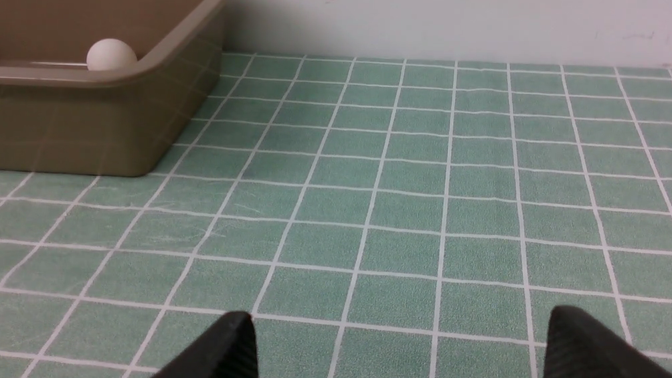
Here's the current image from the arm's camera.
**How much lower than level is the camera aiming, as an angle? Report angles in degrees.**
36

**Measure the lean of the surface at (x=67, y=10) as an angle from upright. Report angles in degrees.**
6

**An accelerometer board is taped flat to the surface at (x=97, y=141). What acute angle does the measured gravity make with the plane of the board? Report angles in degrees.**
14

